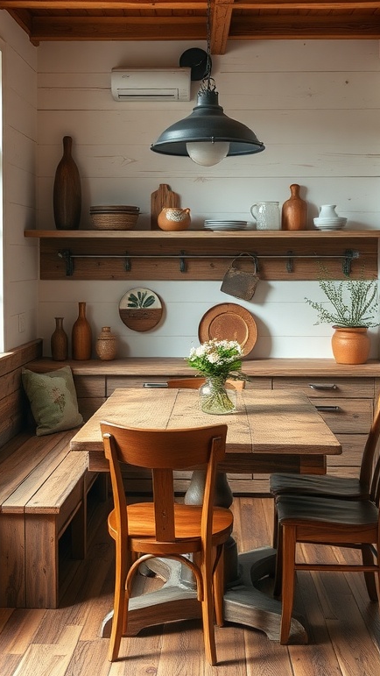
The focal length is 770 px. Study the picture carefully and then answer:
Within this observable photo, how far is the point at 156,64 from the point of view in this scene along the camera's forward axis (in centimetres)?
484

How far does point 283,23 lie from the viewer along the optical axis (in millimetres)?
4633

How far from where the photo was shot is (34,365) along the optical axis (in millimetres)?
4594

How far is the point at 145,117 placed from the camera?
4.86 meters

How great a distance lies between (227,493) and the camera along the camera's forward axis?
3.26 m

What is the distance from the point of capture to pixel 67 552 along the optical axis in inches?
147

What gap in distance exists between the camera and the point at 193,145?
2.89 meters

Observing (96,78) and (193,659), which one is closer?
(193,659)

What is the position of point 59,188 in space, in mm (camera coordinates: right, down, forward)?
(-813, -930, 4730)

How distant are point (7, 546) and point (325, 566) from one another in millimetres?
1264

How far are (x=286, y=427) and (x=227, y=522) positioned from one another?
17.3 inches

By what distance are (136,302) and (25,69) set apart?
158 centimetres

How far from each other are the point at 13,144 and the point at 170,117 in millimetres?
1073

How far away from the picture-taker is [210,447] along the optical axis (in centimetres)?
250

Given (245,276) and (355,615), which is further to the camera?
(245,276)

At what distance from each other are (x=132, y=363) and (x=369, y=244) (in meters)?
1.69

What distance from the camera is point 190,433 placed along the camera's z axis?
8.03ft

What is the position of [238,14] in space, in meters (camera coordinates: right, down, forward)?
(0.29, -1.95, 4.55)

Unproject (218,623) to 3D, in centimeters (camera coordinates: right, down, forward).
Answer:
(11, 108, 298)

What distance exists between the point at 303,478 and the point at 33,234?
2.22 metres
